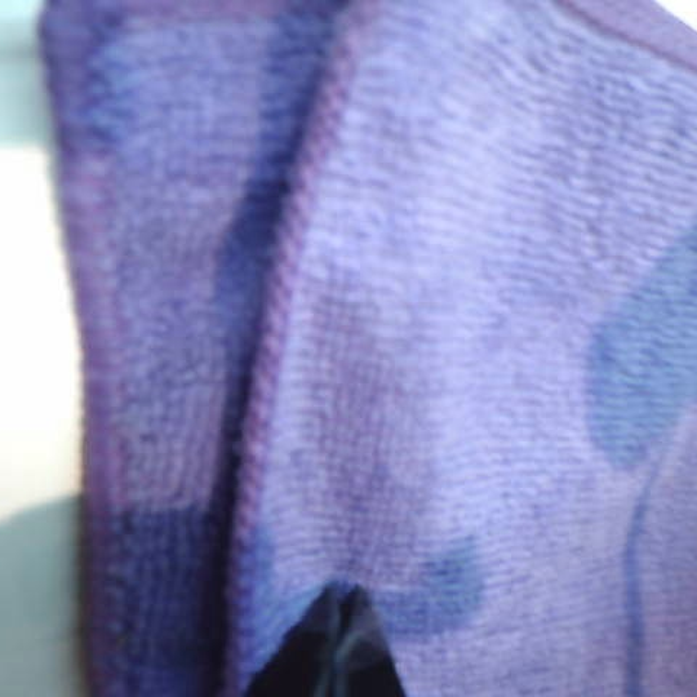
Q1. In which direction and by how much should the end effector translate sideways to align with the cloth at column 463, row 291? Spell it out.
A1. two centimetres right

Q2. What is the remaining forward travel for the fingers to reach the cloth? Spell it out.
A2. three centimetres

